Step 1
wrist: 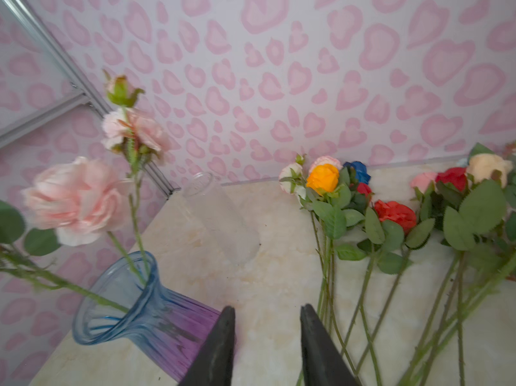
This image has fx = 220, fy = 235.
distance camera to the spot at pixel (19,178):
56.9cm.
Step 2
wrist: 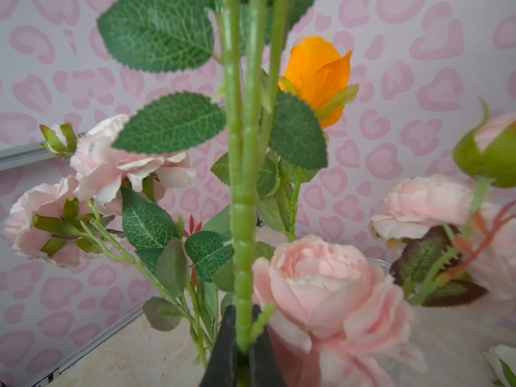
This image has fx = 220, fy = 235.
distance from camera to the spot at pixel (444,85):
38.3cm.
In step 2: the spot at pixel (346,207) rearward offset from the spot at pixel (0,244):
20.7cm.
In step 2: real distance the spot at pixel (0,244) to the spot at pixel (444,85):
83.1cm.
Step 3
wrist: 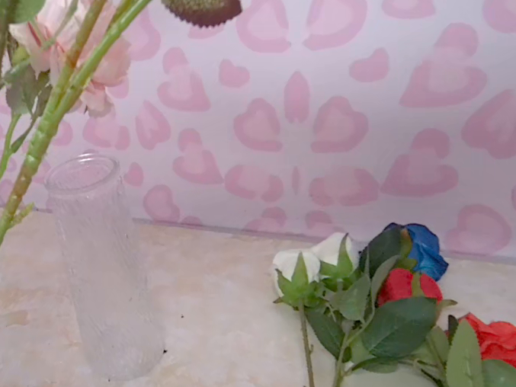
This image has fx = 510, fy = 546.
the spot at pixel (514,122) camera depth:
59.8cm.
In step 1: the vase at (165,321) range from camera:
26.8cm.
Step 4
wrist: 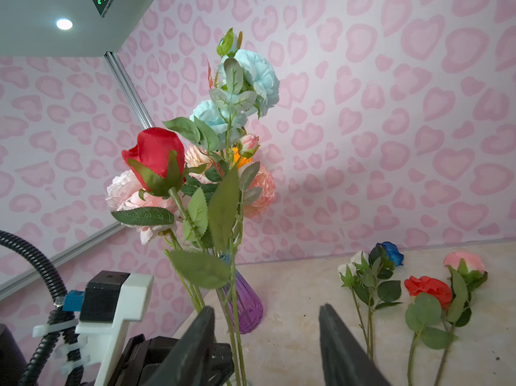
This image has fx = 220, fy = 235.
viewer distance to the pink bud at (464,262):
41.7cm.
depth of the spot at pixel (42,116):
68.4cm.
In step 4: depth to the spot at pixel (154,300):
80.5cm.
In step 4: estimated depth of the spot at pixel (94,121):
78.8cm.
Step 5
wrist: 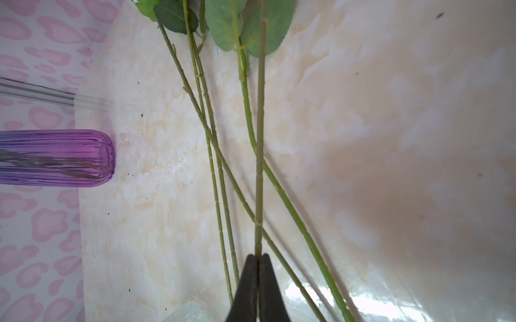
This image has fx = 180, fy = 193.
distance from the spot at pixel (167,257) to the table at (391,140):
27.6cm.
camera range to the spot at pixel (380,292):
10.5cm.
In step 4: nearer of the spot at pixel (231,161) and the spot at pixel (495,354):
The spot at pixel (231,161).
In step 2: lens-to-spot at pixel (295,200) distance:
17.8cm.
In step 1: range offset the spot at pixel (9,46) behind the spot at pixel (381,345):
27.4cm.
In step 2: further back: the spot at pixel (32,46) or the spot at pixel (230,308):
The spot at pixel (32,46).
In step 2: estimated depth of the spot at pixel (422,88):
40.1cm.
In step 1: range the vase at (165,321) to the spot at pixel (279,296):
20.5cm.
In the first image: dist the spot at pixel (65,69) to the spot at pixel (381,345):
96.1cm.
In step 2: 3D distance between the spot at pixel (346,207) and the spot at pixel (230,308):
54.0cm.
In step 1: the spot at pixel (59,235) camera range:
18.9cm.
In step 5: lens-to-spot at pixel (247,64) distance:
16.0cm.
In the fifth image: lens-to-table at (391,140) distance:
10.1cm.
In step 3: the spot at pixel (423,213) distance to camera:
65.9cm.
